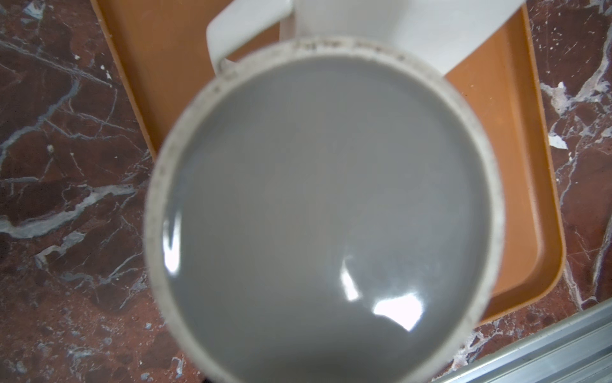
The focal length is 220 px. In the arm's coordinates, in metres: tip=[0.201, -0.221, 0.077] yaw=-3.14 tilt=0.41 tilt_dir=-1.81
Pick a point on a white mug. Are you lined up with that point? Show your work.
White mug: at (438, 29)
Where the gripper would land: (292, 255)
Offset right in the picture ≈ 0.039 m
Offset up in the picture ≈ 0.099 m
Picture right, in the arm's axes = (cos(yaw), sin(yaw)) = (cos(-3.14), sin(-3.14)) = (-1.000, -0.002)
Picture up, in the arm's axes = (-sin(yaw), cos(yaw)) = (0.002, -1.000)
Move = offset right × picture right + offset up × picture up = 0.039 × (-1.000, -0.002) + 0.099 × (0.002, -1.000) = (-0.039, -0.099) m
New position = tip + move = (0.201, -0.221) + (-0.039, -0.099) = (0.162, -0.320) m
Length of the move = √((-0.039)² + (-0.099)²) = 0.106 m
Lined up (within 0.02 m)? 0.106 ≥ 0.02, so no
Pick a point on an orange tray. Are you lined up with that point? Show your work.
Orange tray: at (154, 32)
Where the gripper would land: (292, 255)
Offset right in the picture ≈ -0.090 m
Offset up in the picture ≈ 0.143 m
Picture right, in the arm's axes = (cos(yaw), sin(yaw)) = (cos(-3.14), sin(-3.14)) = (-1.000, -0.002)
Picture up, in the arm's axes = (-sin(yaw), cos(yaw)) = (0.002, -1.000)
Move = offset right × picture right + offset up × picture up = -0.090 × (-1.000, -0.002) + 0.143 × (0.002, -1.000) = (0.090, -0.143) m
New position = tip + move = (0.201, -0.221) + (0.090, -0.143) = (0.291, -0.364) m
Length of the move = √(0.090² + (-0.143)²) = 0.169 m
Lined up (within 0.02 m)? 0.169 ≥ 0.02, so no
